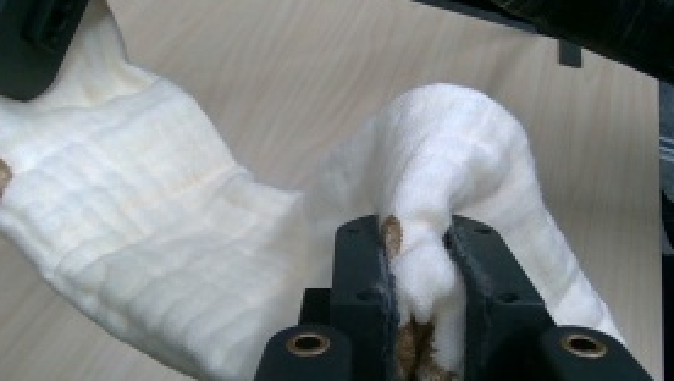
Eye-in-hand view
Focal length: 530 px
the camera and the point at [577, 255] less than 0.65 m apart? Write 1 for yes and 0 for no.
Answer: 1
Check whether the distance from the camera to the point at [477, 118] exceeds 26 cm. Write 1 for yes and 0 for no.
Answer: 0
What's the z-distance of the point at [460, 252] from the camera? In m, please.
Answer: 0.089
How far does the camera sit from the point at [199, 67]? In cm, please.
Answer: 46.0
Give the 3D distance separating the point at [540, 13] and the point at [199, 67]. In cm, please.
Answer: 30.7
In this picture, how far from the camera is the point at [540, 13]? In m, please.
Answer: 0.232
